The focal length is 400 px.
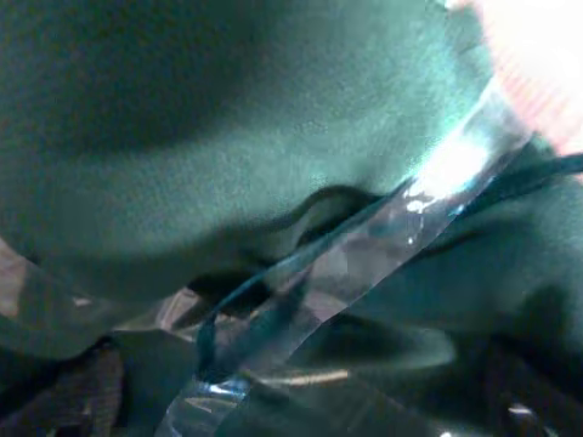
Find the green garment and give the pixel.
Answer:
(205, 121)

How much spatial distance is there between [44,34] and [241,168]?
0.133ft

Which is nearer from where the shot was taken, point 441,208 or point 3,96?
point 3,96

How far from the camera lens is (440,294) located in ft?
0.295

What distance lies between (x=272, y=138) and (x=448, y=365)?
0.066 metres

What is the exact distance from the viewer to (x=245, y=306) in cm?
9.1

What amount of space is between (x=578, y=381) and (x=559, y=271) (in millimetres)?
25

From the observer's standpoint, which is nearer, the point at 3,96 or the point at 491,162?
the point at 3,96

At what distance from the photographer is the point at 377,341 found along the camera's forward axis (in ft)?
0.303

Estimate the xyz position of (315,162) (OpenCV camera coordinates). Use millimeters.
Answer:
(5, -12, 83)

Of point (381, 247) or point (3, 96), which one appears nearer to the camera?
point (3, 96)

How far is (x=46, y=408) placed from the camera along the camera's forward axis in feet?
0.230

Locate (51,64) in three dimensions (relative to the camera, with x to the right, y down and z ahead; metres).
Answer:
(-0.042, -0.027, 0.068)

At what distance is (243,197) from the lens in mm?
80

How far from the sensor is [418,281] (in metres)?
0.091

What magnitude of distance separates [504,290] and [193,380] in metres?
0.073

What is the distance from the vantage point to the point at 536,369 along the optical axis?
0.075 m

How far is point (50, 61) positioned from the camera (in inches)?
2.68
